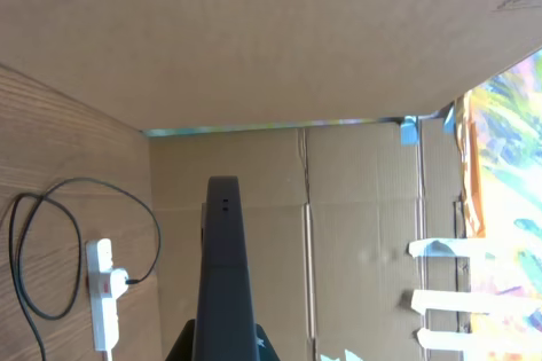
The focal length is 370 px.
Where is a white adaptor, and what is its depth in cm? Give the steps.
Location: (108, 276)
Edges: (104, 238), (114, 345)
Size in pixels = √((114 − 104)² + (345 − 238)²) = 107 px
True size ≈ 21.0 cm
Depth = focal length × true size / size in pixels = 370 × 21.0 / 107 = 72.6 cm
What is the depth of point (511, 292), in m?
0.977
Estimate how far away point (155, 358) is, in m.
1.025
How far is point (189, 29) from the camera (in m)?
0.428
